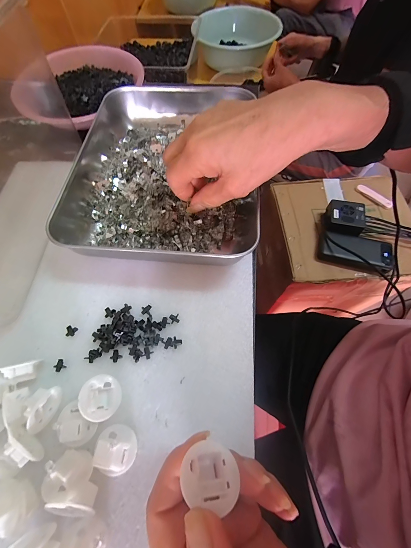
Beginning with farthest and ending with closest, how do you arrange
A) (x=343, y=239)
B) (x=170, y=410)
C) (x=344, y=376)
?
1. (x=343, y=239)
2. (x=344, y=376)
3. (x=170, y=410)

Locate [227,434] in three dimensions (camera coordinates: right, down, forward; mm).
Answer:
(17, 126, 187)

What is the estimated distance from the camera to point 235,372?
20.9 cm

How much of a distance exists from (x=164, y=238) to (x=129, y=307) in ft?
0.260

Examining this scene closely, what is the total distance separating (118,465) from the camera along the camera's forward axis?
178mm

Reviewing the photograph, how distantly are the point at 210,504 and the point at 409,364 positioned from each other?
263 millimetres

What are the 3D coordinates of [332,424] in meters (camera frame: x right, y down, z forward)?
(0.148, 0.175, 0.276)

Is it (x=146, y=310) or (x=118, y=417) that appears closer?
(x=118, y=417)

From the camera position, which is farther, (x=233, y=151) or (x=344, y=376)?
(x=344, y=376)

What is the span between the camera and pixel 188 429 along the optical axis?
0.192 metres

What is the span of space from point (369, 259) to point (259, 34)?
938 mm

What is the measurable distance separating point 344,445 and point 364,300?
54.9cm

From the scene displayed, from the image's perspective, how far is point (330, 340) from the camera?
42.6cm

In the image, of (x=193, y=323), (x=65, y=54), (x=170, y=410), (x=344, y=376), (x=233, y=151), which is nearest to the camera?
(x=233, y=151)

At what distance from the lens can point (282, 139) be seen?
17.2 cm

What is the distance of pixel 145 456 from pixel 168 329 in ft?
0.323

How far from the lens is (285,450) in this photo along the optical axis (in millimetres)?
404

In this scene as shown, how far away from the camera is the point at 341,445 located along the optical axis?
259 millimetres

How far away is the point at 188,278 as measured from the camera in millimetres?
247

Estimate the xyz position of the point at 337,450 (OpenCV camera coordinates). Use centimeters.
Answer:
(14.5, 19.4, 26.1)

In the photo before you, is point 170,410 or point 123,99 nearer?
point 170,410

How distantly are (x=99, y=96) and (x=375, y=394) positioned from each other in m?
0.530

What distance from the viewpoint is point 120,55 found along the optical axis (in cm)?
38.8
